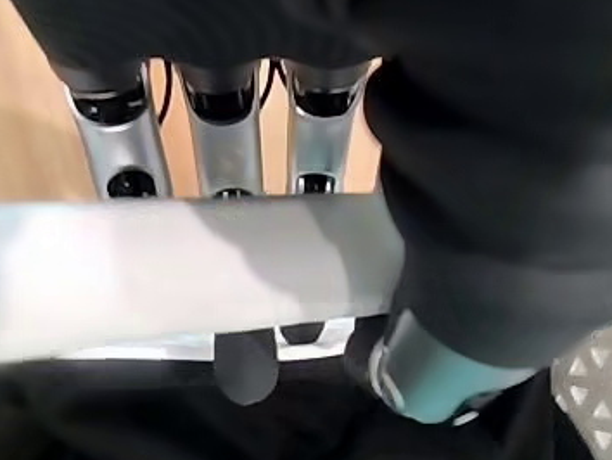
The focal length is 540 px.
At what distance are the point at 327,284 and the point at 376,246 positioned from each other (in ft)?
0.038

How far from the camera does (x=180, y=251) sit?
89mm

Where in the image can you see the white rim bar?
(31, 282)

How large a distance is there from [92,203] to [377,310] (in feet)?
0.183

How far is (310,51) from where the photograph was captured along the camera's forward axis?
79mm

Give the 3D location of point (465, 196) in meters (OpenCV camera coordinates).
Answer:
(0.017, -0.003, 0.059)

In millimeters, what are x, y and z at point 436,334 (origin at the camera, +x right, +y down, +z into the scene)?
(19, 16, 81)

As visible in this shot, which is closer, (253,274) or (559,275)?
(559,275)

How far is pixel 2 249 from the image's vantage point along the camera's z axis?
8.0 centimetres

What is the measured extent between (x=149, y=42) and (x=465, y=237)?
51mm

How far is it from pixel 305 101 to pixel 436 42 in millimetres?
73

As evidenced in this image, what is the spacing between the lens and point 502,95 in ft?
0.161

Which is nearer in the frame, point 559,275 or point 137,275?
point 559,275

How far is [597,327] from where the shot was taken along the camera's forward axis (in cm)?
7.2

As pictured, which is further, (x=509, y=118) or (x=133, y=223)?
(x=133, y=223)

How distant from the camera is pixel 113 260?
0.282 feet

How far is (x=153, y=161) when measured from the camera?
0.123 meters

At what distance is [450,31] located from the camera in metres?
0.048
